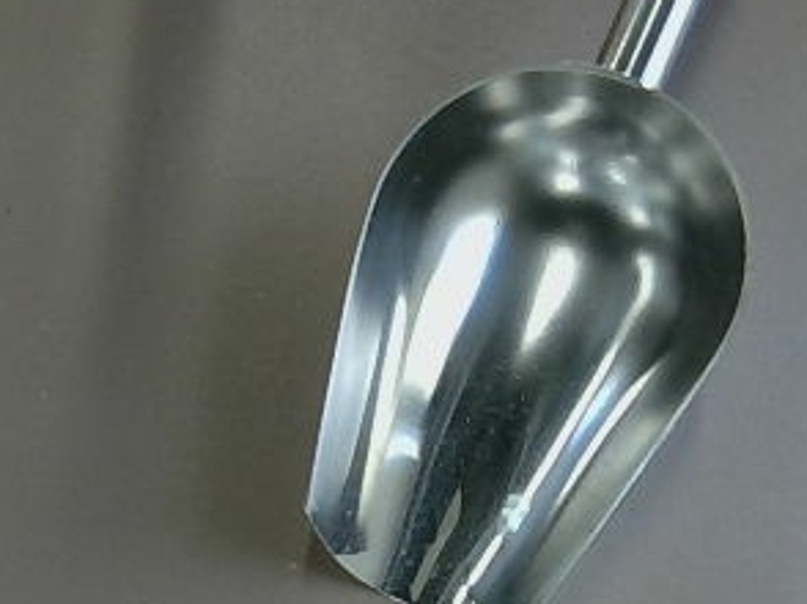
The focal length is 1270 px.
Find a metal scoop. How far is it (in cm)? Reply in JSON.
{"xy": [520, 374], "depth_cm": 34.9}
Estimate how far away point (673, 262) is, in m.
0.342
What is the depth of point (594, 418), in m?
0.348
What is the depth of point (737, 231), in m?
0.330
